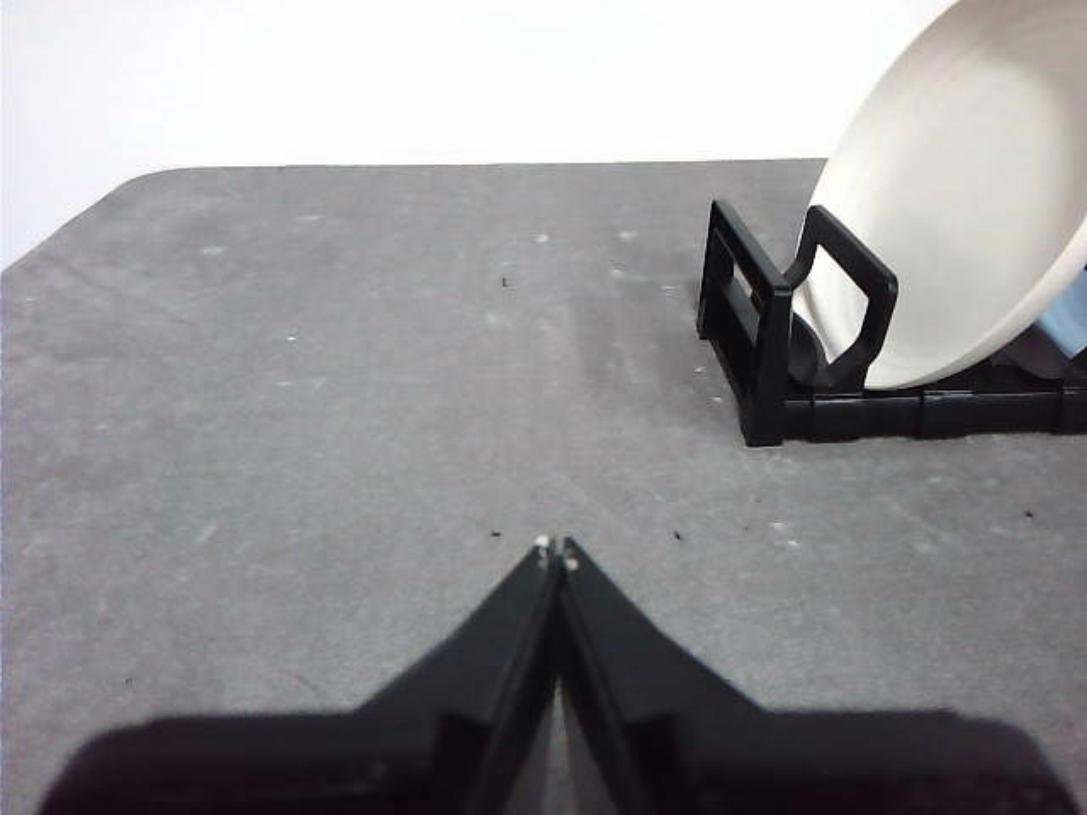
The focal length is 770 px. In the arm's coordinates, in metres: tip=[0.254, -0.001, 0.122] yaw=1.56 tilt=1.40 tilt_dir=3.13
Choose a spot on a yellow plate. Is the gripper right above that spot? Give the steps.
Yellow plate: pixel (968, 219)
Spot straight below the gripper: below the picture
Error right in the picture ≈ 0.195 m
Error up in the picture ≈ 0.259 m
Picture right, in the arm's axes = (cos(yaw), sin(yaw)) = (cos(1.56), sin(1.56)) = (0.011, 1.000)
Picture up, in the arm's axes = (-sin(yaw), cos(yaw)) = (-1.000, 0.011)
Move = error right × picture right + error up × picture up = 0.195 × (0.011, 1.000) + 0.259 × (-1.000, 0.011) = (-0.257, 0.198) m
Target = tip + move = (0.254, -0.001) + (-0.257, 0.198) = (-0.003, 0.197) m
Distance to move = √((-0.257)² + 0.198²) = 0.324 m
Lined up (within 0.02 m)? 0.324 ≥ 0.02, so no
